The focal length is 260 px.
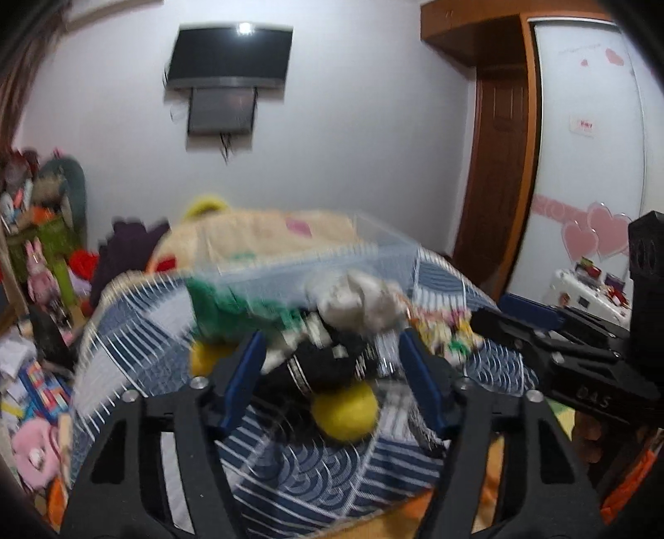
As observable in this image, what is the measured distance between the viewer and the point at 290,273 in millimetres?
238

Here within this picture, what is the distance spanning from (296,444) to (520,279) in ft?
4.75

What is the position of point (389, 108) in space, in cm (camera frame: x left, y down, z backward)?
(-42.3, -118.4, -159.1)

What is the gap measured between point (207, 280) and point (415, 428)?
21.0 centimetres

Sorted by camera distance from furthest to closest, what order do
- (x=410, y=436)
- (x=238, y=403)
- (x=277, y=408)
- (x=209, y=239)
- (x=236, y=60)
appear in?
1. (x=236, y=60)
2. (x=209, y=239)
3. (x=277, y=408)
4. (x=410, y=436)
5. (x=238, y=403)

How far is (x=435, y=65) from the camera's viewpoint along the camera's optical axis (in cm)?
154.0

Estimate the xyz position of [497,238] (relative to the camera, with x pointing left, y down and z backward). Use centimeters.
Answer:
(-138.1, -25.0, -181.5)

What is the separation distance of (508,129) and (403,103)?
36.91 inches

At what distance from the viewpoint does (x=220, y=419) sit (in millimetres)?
62

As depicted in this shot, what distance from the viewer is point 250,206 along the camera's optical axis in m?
1.54

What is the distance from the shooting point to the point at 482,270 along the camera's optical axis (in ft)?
6.52

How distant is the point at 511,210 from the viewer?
1649 millimetres

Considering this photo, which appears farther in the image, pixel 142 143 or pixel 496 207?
pixel 496 207

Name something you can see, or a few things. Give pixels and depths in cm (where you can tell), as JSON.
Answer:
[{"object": "clear plastic bin", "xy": [316, 257]}, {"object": "yellow ball", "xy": [345, 411], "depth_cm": 14.5}, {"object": "white cloth pouch", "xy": [357, 303], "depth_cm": 22.3}, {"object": "blue patterned bedspread", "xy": [316, 469], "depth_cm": 13.4}, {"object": "wooden door", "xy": [498, 166], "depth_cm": 170.5}]

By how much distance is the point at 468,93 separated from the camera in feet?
5.79

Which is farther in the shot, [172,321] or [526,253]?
[526,253]

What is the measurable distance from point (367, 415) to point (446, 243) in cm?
255.3

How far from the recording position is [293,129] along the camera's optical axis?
4.674ft
